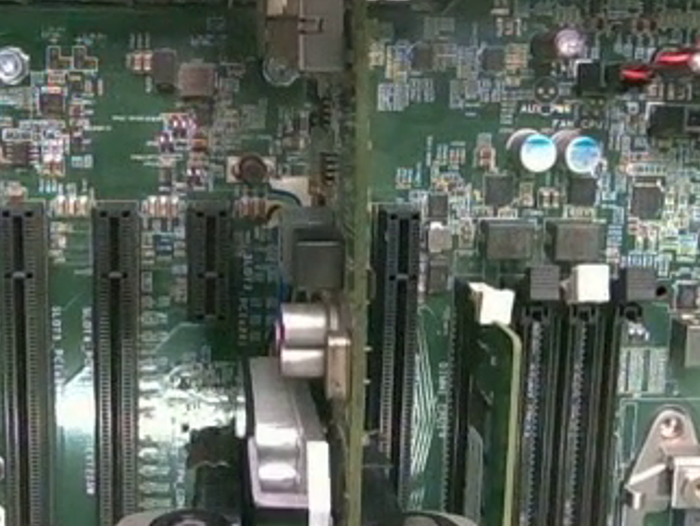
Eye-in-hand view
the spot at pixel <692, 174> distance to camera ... 0.20 m.
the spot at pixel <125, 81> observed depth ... 0.18 m.
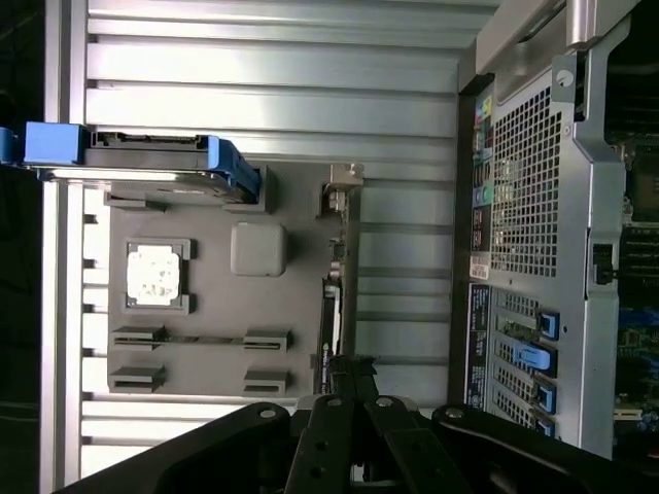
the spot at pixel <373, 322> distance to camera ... 0.37 m.
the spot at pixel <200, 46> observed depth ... 0.35 m.
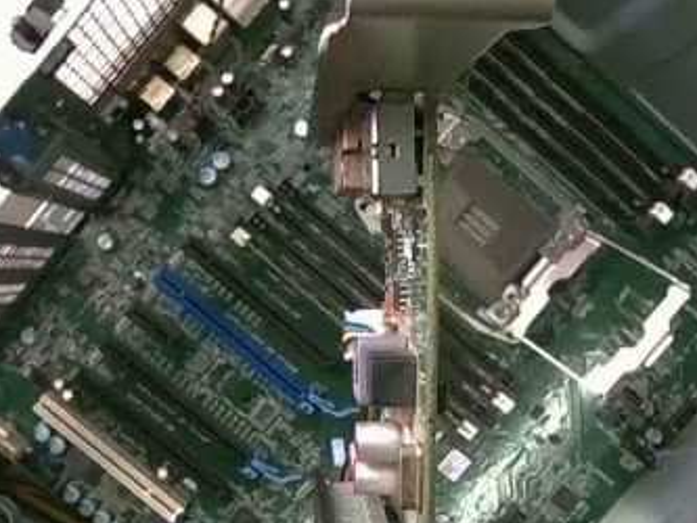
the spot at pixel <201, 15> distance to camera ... 0.37 m.
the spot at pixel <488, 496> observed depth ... 0.40 m.
